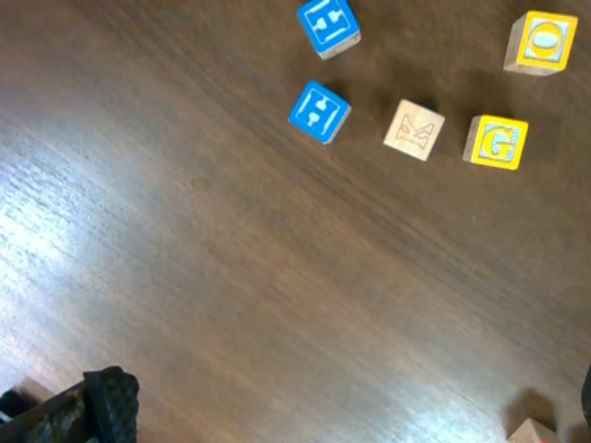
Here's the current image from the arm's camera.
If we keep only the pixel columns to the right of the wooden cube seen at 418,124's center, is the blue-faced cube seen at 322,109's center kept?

no

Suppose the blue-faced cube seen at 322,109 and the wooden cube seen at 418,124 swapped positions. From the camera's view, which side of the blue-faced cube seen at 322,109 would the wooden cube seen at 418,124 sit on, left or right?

left

